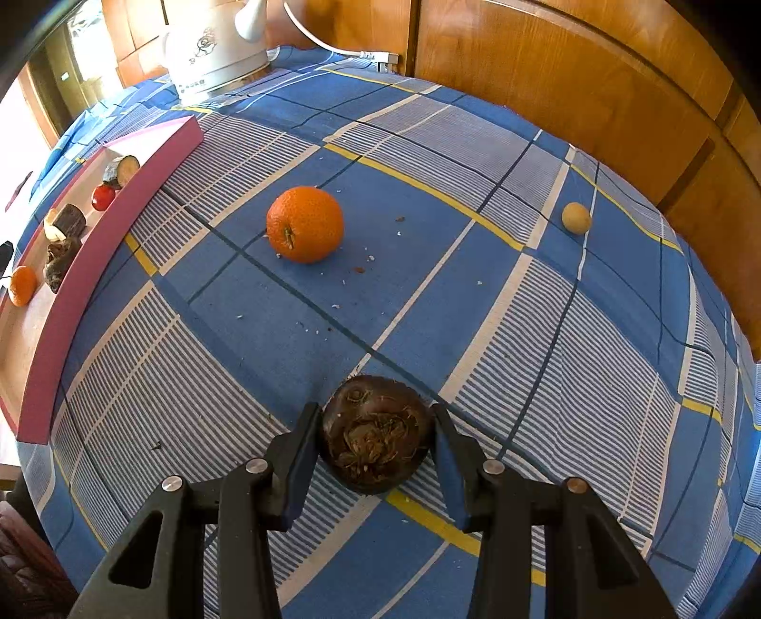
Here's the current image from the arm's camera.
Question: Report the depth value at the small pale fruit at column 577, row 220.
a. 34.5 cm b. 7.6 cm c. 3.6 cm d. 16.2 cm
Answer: d

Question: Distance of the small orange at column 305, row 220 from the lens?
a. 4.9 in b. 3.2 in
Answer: a

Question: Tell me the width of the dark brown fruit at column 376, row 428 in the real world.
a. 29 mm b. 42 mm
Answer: b

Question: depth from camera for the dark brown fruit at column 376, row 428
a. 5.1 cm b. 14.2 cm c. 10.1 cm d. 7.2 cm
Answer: c

